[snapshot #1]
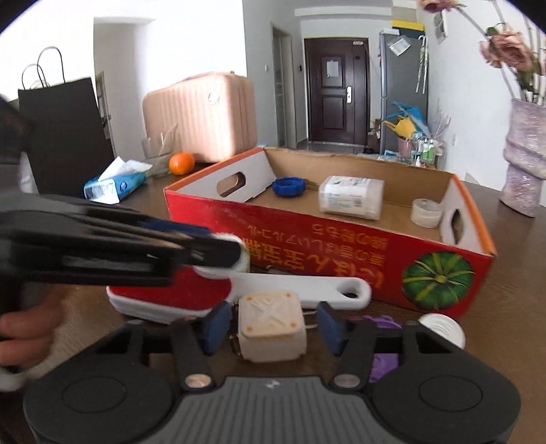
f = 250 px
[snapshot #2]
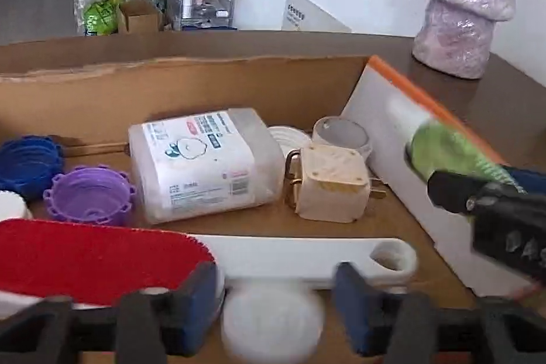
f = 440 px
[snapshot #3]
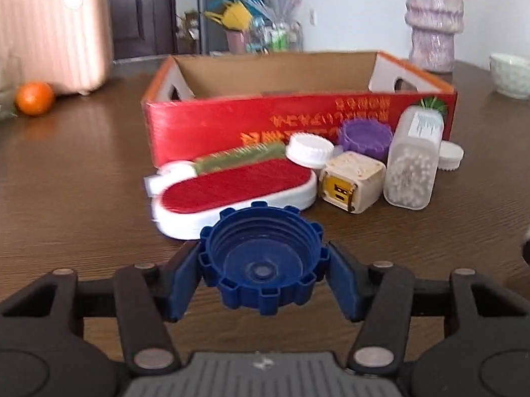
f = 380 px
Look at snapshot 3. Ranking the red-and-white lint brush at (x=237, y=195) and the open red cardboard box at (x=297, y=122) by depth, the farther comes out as the open red cardboard box.
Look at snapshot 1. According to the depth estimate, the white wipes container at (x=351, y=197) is twelve inches from the camera.
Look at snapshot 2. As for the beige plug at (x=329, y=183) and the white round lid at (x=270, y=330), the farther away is the beige plug.
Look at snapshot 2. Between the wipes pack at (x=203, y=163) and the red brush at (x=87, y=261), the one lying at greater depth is the wipes pack.
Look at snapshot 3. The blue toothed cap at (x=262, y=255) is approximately two inches in width.
